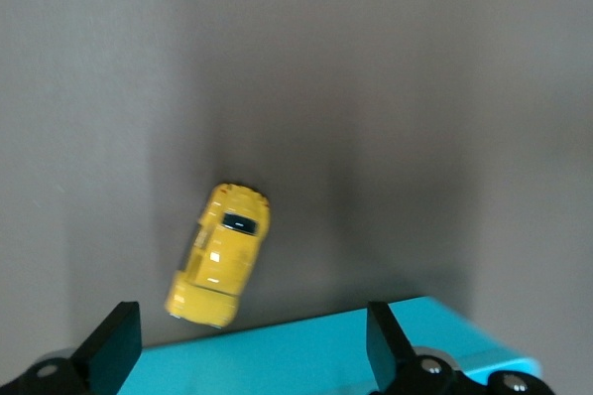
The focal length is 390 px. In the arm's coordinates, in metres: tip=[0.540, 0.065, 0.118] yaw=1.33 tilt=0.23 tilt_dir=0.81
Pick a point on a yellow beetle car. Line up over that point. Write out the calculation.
Yellow beetle car: pixel (206, 290)
Spot straight below the gripper: (235, 232)
Gap right in the picture ≈ -0.021 m
Gap up in the picture ≈ -0.038 m
Picture right, in the arm's axes = (cos(yaw), sin(yaw)) = (cos(1.33), sin(1.33)) = (0.238, 0.971)
Picture up, in the arm's axes = (-sin(yaw), cos(yaw)) = (-0.971, 0.238)
Move = gap right × picture right + gap up × picture up = -0.021 × (0.238, 0.971) + (-0.038) × (-0.971, 0.238) = (0.032, -0.029) m
New position = tip + move = (0.540, 0.065) + (0.032, -0.029) = (0.572, 0.036) m
Distance to move = √(0.032² + (-0.029)²) = 0.043 m
Lined up before the move (within 0.02 m)? 0.043 ≥ 0.02, so no
